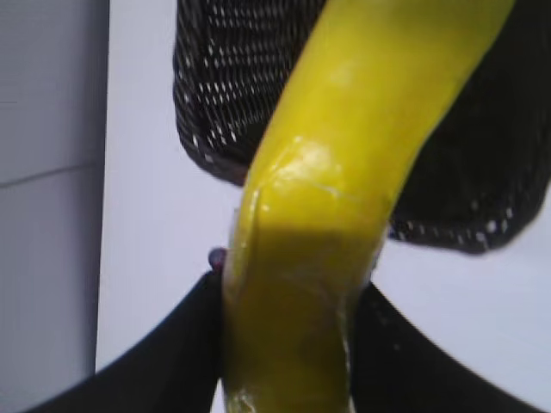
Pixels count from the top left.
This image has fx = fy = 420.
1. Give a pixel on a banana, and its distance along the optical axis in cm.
[344, 190], 8.4 cm
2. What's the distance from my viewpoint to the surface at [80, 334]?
Approximately 44.8 cm.
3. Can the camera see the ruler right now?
No.
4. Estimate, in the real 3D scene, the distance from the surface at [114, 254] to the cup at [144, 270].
Cup not found.
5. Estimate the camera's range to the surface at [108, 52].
Approximately 36.2 cm.
